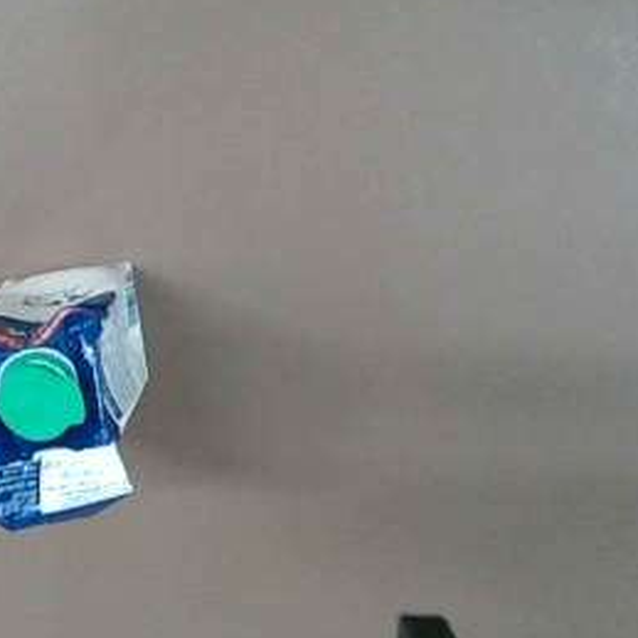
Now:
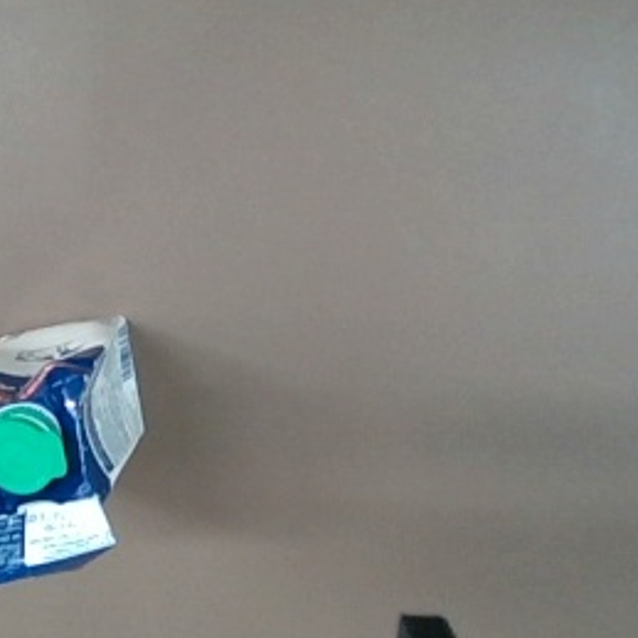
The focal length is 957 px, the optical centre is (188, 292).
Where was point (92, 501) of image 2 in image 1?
[109, 448]
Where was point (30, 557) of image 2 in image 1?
[46, 504]
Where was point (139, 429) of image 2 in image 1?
[144, 377]
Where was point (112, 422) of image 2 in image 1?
[119, 369]
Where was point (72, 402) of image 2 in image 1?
[90, 348]
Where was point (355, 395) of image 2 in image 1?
[362, 345]
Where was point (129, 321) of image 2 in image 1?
[135, 267]
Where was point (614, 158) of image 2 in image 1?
[630, 110]
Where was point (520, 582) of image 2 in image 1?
[520, 533]
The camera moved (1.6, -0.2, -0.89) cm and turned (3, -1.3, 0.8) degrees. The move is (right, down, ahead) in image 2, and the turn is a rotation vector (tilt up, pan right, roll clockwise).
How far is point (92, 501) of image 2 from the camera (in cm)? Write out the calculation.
Same point in image 1: (109, 448)
Lens distortion: small
Corrected for the turn = (109, 448) rotated by (-3, 1.3, -0.8) degrees = (133, 501)
Disparity in x = 133 - 92 = 41 px
Pixels from centre = 133 - 188 = -55 px
Depth = (focal length * move right - pixels from centre * move ahead) / disparity = (957 * 1.6 - (-55) * (-0.89)) / 41 = (1531.2 - 48.95) / 41 = 1482.25 / 41 = 36.2 cm
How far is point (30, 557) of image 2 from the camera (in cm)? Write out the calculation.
Same point in image 1: (46, 504)
Lens distortion: small
Corrected for the turn = (46, 504) rotated by (-3, 1.3, -0.8) degrees = (70, 558)
Disparity in x = 70 - 30 = 40 px
Pixels from centre = 70 - 188 = -118 px
Depth = (focal length * move right - pixels from centre * move ahead) / disparity = (957 * 1.6 - (-118) * (-0.89)) / 40 = (1531.2 - 105.02) / 40 = 1426.18 / 40 = 35.7 cm
